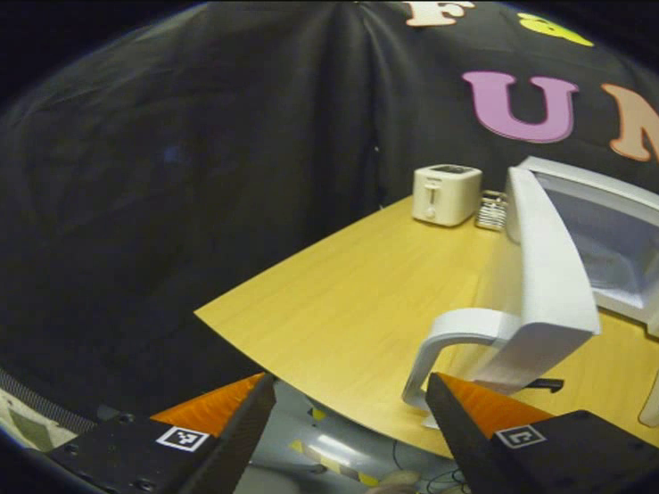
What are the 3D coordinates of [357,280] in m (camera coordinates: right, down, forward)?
(0.048, 0.065, 0.486)

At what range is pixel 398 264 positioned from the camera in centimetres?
51.9

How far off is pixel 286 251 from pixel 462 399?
71.2 cm

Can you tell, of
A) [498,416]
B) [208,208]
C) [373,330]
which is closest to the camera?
[498,416]

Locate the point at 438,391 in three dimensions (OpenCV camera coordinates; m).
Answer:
(0.055, 0.082, 0.119)

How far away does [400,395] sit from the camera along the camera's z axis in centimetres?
27.2

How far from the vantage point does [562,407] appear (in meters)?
0.20

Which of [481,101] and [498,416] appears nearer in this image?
[498,416]

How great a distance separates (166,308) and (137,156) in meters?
0.38

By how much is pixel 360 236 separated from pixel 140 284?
0.50 meters

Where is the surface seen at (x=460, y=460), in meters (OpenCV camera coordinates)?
(0.051, 0.094, 0.072)

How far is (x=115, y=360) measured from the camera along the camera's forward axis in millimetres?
474

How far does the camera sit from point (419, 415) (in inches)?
9.59

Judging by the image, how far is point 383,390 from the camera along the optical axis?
0.28 metres

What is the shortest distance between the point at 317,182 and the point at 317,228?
0.522ft

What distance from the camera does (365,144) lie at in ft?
2.83

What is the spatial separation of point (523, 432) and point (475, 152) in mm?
841

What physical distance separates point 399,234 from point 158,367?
707 millimetres

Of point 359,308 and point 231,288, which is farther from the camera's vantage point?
point 231,288

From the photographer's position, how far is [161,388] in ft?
1.92

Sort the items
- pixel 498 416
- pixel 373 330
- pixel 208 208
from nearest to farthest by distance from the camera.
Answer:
pixel 498 416, pixel 373 330, pixel 208 208

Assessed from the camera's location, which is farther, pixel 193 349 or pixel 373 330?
pixel 193 349

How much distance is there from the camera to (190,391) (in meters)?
0.66
